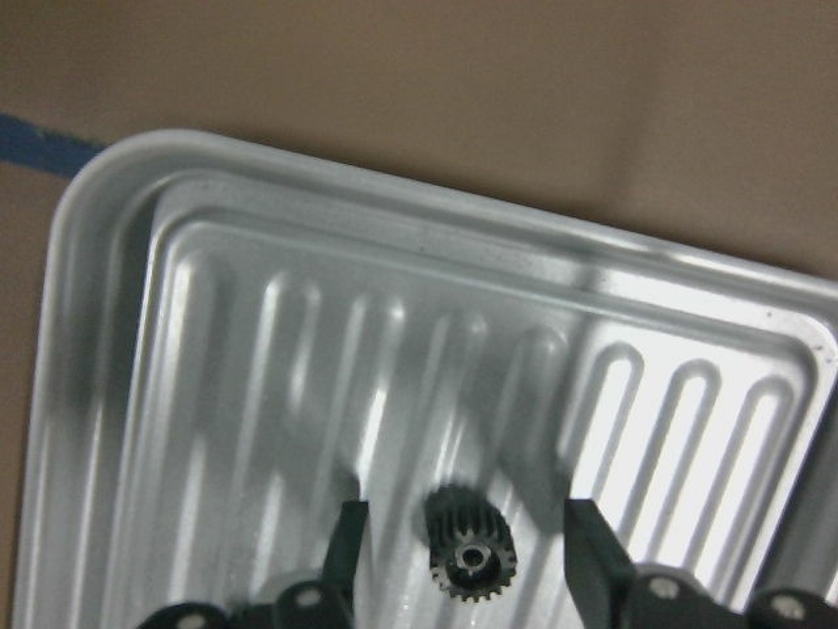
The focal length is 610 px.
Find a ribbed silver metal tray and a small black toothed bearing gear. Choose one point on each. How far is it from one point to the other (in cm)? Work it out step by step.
Ribbed silver metal tray: pixel (354, 333), depth ~ 14.1 cm
Small black toothed bearing gear: pixel (469, 537), depth ~ 14.1 cm
Gap in the image plane ~ 5.5 cm
Depth gap = 14.1 - 14.1 = 0.0 cm
Straight-line distance = sqrt(gap in the image plane**2 + depth gap**2) = sqrt(5.5**2 + 0.0**2) = 5.5 cm
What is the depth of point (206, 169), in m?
0.129
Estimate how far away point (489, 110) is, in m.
0.133
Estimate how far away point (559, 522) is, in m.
0.154
